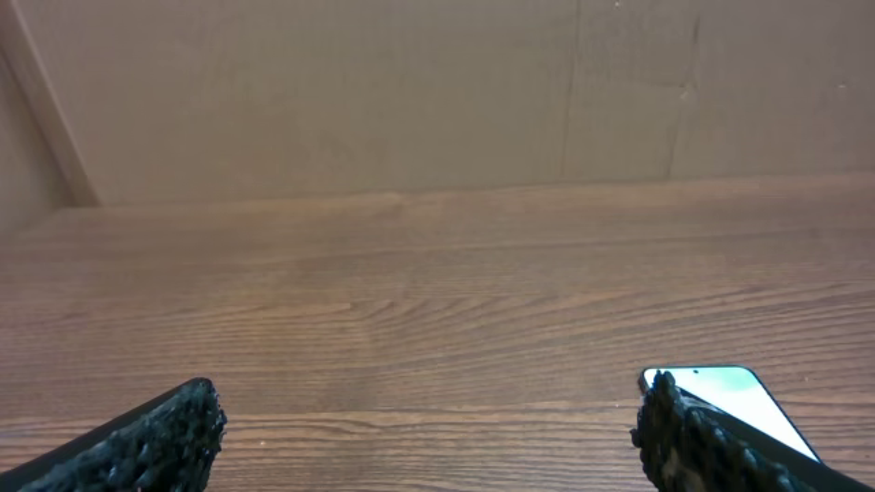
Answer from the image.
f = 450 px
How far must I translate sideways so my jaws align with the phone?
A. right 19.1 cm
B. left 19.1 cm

A

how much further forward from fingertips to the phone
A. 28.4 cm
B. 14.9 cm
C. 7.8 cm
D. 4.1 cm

B

